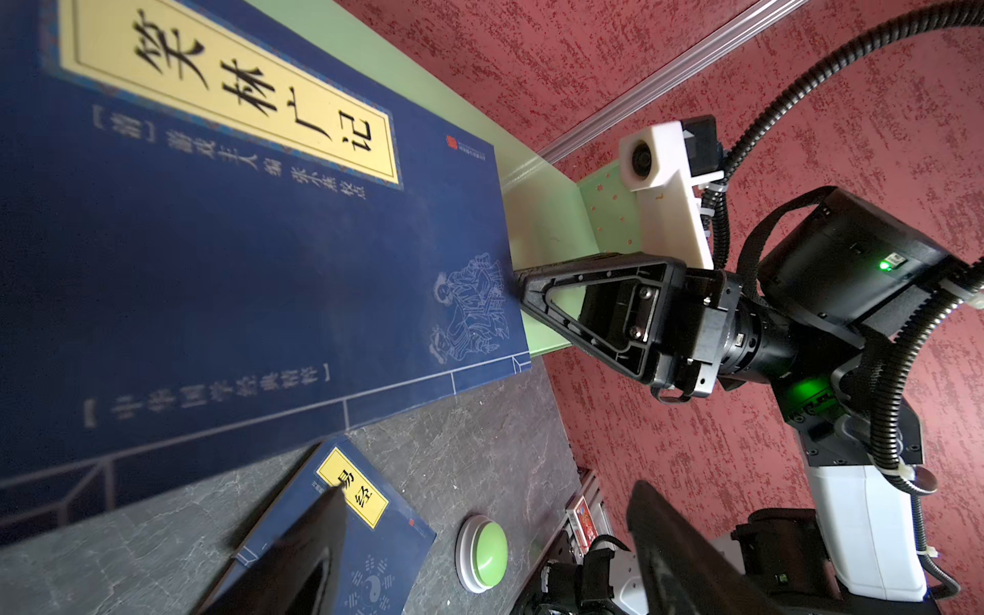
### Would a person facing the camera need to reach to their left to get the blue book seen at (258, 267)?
no

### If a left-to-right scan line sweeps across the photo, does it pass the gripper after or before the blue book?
after

